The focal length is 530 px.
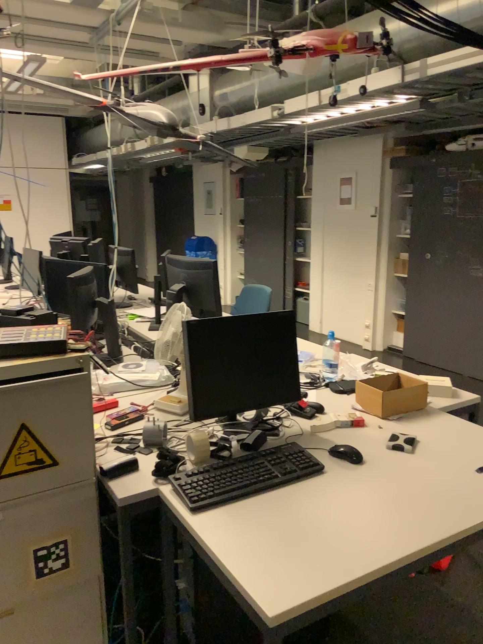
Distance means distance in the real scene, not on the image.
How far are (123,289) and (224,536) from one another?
304 centimetres

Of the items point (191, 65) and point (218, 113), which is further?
point (218, 113)

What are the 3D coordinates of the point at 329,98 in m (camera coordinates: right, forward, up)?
(0.54, 3.22, 1.31)

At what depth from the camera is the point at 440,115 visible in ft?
11.4

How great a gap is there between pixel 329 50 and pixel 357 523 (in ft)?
5.07

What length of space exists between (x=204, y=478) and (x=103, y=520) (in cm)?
39

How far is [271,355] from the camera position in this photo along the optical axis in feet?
6.41

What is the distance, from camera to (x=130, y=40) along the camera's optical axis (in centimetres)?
366

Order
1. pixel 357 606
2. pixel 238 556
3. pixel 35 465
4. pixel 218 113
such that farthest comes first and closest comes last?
pixel 218 113, pixel 357 606, pixel 35 465, pixel 238 556

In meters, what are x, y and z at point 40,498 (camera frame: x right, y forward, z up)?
(-0.58, 1.54, -0.53)

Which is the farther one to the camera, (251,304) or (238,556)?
(251,304)

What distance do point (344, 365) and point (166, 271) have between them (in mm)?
1195

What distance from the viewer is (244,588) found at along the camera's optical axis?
3.77 feet

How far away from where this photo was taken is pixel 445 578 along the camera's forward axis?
222 cm

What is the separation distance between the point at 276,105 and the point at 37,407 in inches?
119

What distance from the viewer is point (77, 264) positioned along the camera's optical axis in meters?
3.30

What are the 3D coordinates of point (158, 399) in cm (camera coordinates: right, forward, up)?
(-35, 227, -36)

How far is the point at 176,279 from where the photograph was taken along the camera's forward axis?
311 cm

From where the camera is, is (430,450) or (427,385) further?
(427,385)

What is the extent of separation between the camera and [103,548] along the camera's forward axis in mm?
1795

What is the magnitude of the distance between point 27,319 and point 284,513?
1005 mm

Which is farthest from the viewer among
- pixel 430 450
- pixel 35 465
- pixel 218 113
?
pixel 218 113

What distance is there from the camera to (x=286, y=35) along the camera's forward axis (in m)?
1.97
